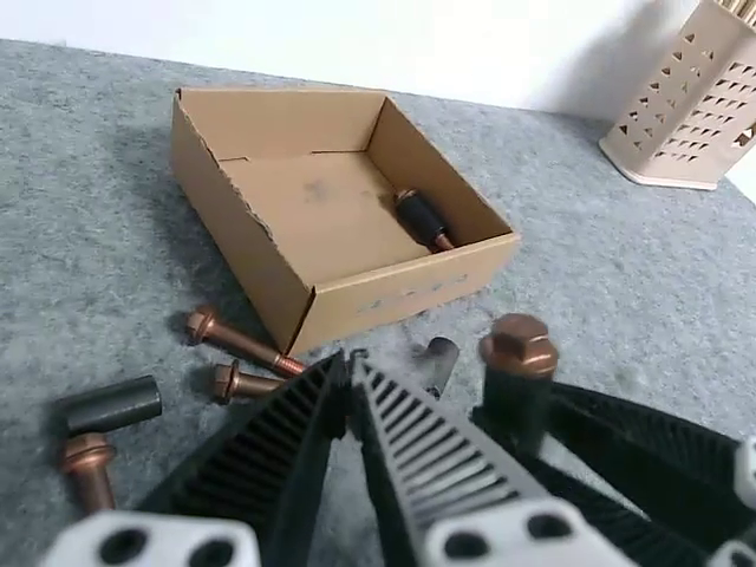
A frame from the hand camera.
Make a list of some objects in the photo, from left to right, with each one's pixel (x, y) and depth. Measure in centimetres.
1. cardboard box: [294, 189]; 35.1 cm
2. beige plastic basket: [690, 123]; 49.1 cm

